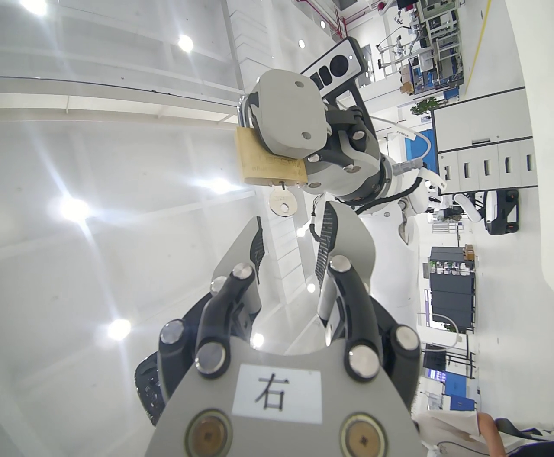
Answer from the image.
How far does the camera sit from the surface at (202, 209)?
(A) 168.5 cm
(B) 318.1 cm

B

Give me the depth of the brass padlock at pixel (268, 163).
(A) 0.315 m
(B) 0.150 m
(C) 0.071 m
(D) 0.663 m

B

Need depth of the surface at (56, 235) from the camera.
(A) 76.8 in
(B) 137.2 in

A

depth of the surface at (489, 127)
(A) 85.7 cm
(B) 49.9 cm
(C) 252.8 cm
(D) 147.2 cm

D

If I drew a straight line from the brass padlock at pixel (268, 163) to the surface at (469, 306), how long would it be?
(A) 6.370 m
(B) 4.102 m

A

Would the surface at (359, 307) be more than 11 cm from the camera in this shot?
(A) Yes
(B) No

B

